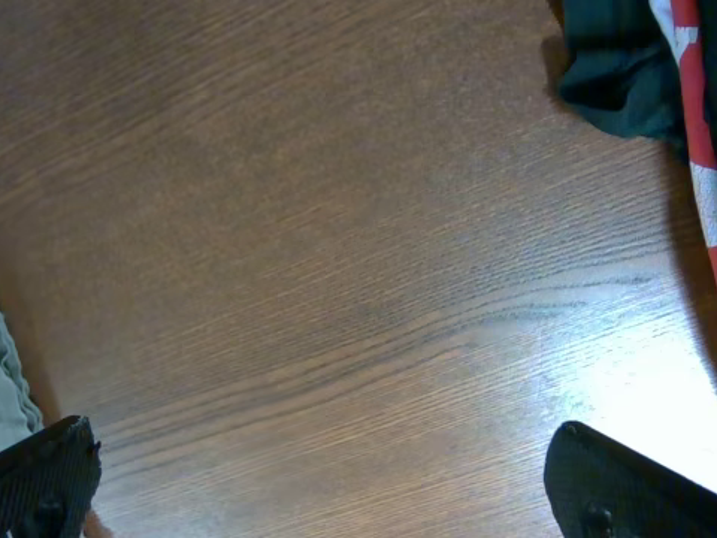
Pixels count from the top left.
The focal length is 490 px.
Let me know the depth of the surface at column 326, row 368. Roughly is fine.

approximately 0.28 metres

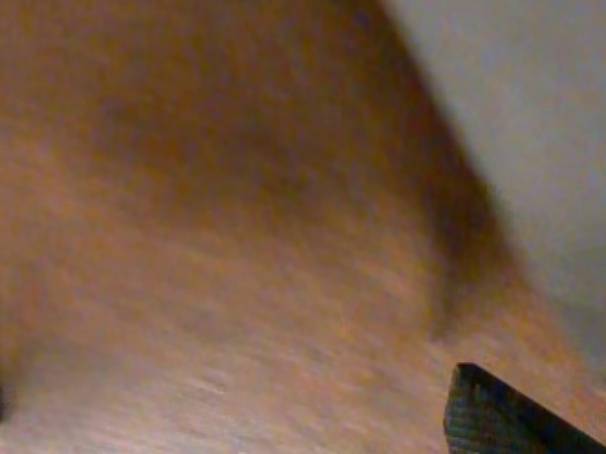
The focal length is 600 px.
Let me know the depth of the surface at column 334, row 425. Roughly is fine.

approximately 0.12 metres

